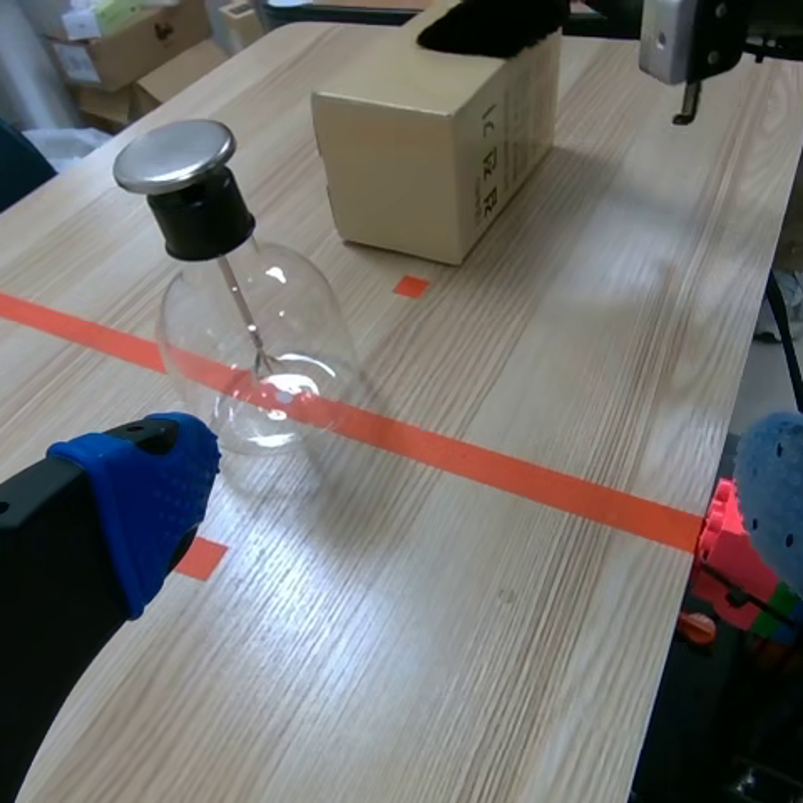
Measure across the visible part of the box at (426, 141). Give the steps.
True span: about 12.4 cm
Endpoints: (401, 251), (447, 53)
Span in pixels = sqrt((447 - 401)^2 + (251 - 53)^2) = 203 px
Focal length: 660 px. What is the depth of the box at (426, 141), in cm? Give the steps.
Distance = focal length * true span / span in pixels = 660 * 12.4 / 203 = 40.3 cm
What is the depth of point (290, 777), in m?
0.246
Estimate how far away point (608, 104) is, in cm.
56.2
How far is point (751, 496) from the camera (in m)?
0.103
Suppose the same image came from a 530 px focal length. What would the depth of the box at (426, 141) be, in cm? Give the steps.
Distance = focal length * true span / span in pixels = 530 * 12.4 / 203 = 32.4 cm
